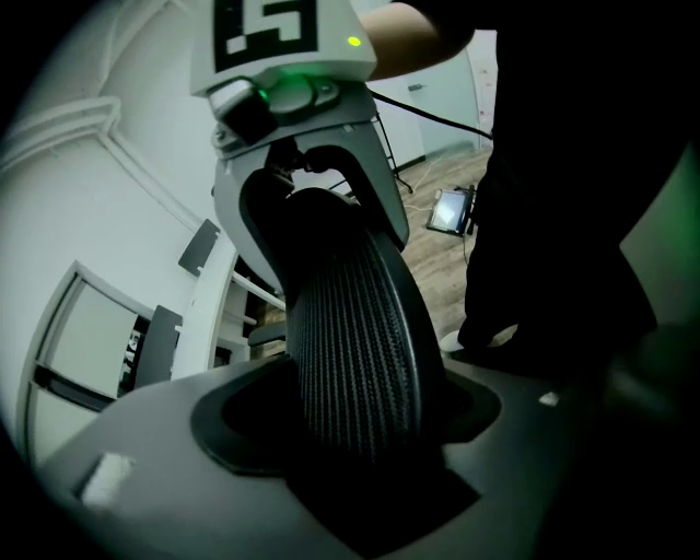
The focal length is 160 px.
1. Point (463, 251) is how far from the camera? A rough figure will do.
Its depth is about 1.16 meters.
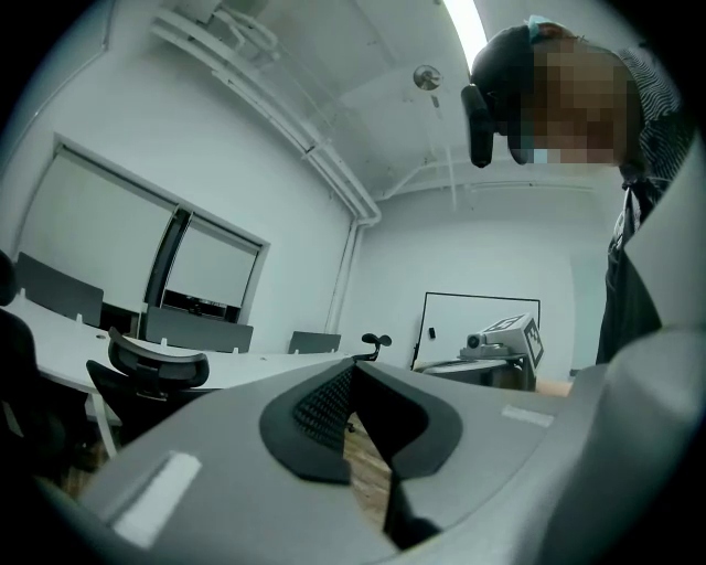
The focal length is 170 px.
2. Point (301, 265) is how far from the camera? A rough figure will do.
Its depth is about 1.83 meters.
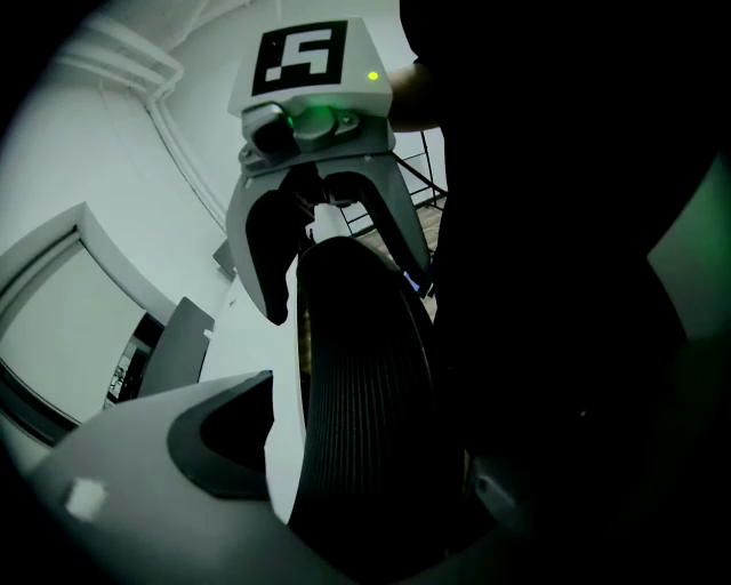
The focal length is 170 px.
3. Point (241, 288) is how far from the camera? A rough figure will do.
Its depth is about 1.00 meters.
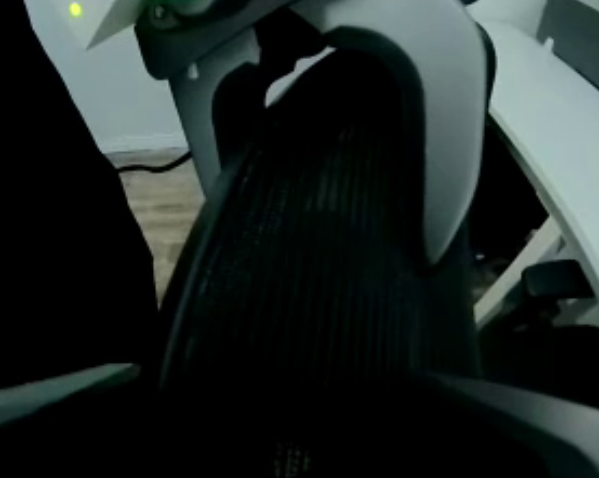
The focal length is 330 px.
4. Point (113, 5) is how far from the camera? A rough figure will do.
Its depth is about 0.07 meters.
